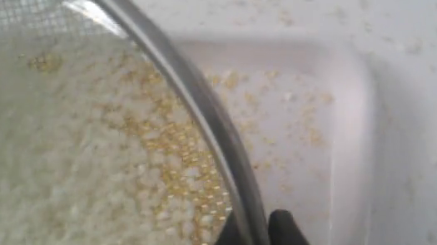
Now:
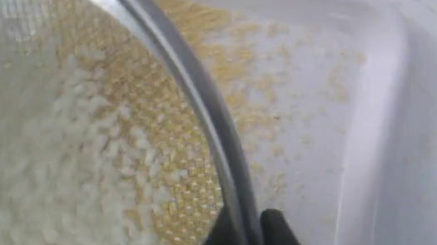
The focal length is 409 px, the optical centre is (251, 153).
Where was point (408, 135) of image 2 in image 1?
[402, 173]
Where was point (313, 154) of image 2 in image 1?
[302, 192]
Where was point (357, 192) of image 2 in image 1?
[349, 232]
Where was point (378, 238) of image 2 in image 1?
out of view
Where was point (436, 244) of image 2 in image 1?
out of view
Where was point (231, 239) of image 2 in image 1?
on the gripper
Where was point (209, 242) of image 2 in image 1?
on the gripper
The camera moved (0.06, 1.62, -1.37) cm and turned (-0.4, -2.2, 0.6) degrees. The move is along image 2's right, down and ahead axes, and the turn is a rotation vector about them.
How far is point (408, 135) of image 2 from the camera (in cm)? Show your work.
In image 1: (402, 173)
Lens distortion: small
Without the rotation = (402, 173) rotated by (0.4, 2.2, -0.6) degrees = (420, 169)
Disparity in y = 169 - 135 = 34 px
Pixels from centre = 169 - 153 = 16 px
Depth = (focal length * move down - pixels from centre * move ahead) / disparity = (409 * 1.62 - 16 * (-1.37)) / 34 = (662.58 - (-21.92)) / 34 = 684.5 / 34 = 20.1 cm
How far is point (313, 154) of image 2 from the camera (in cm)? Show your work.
In image 1: (302, 192)
Lens distortion: small
Without the rotation = (302, 192) rotated by (0.4, 2.2, -0.6) degrees = (318, 189)
Disparity in y = 189 - 154 = 35 px
Pixels from centre = 189 - 153 = 36 px
Depth = (focal length * move down - pixels from centre * move ahead) / disparity = (409 * 1.62 - 36 * (-1.37)) / 35 = (662.58 - (-49.32)) / 35 = 711.9 / 35 = 20.3 cm
